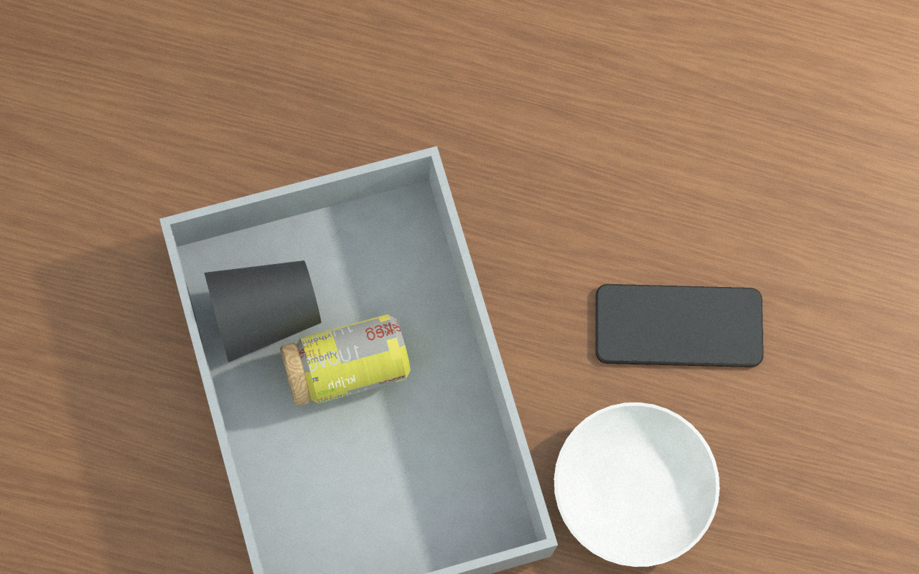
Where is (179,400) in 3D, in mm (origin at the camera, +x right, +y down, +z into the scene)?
(-256, 104, 1906)

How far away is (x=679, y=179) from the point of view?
1.982 meters

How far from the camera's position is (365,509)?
1884 millimetres

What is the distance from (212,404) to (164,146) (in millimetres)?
281

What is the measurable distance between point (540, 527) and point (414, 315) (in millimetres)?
240

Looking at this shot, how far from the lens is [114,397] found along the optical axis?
1.905 meters

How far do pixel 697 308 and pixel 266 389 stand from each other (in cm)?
40.7

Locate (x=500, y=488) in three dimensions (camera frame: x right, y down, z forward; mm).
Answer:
(37, 184, 1894)

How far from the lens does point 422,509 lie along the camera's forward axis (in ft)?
6.188

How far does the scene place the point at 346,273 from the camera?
1941mm

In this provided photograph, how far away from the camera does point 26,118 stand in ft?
6.467

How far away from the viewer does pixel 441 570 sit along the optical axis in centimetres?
180.0

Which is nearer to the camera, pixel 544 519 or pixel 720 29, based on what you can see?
pixel 544 519

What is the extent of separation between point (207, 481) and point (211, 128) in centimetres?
33.8

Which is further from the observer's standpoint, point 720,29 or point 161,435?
point 720,29

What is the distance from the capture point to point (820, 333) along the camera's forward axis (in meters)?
1.948
